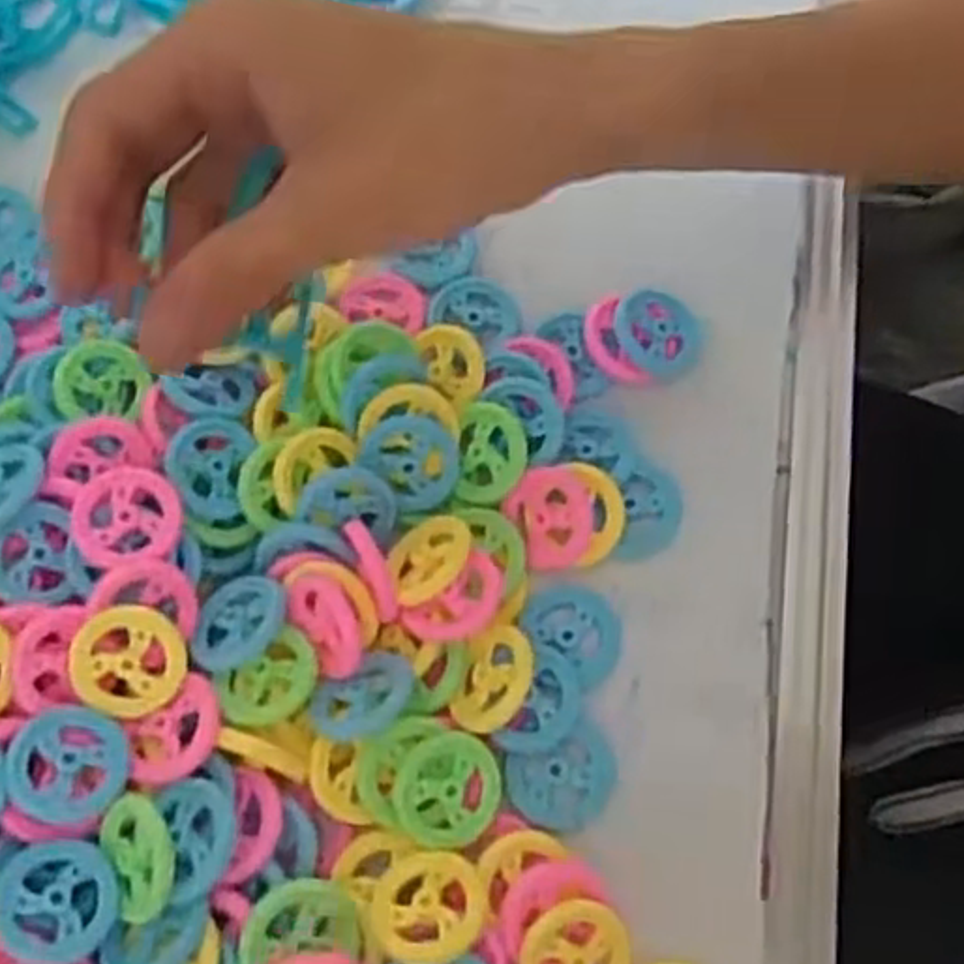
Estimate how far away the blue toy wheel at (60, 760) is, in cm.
31.2
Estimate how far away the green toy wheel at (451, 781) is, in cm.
32.8
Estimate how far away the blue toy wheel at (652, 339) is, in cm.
38.8
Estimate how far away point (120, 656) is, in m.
0.322
